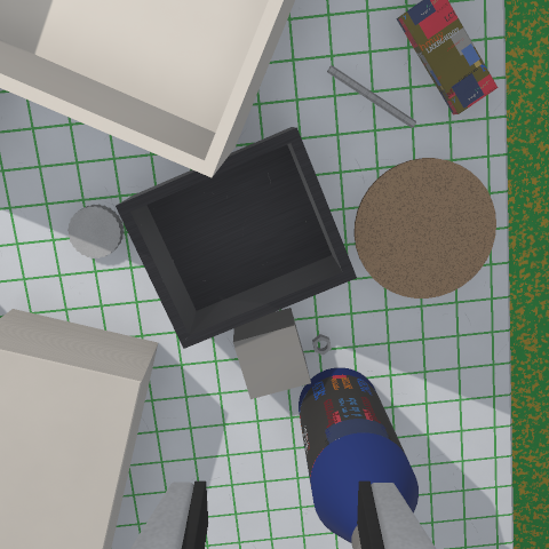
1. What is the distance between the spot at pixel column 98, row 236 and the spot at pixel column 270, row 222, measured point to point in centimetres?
12.3 cm
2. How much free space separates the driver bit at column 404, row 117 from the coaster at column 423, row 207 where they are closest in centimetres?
2.2 cm
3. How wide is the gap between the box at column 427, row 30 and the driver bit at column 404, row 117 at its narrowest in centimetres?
2.4 cm
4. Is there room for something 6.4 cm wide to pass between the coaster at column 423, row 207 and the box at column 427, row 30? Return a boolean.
false
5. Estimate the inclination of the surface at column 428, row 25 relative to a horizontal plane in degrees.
0 deg
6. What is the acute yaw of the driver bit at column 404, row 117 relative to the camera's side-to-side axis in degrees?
32 deg
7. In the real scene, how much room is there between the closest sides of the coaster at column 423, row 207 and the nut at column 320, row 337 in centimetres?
5.6 cm
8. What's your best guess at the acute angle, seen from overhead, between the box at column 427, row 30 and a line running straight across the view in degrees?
56 deg
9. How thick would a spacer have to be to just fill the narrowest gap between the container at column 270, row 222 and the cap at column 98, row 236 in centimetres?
1.6 cm
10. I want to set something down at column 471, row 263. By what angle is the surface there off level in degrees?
0 deg
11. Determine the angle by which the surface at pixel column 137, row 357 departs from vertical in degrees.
0 deg
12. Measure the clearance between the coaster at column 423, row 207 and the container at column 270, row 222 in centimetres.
1.1 cm
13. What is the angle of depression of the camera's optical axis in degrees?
77 deg
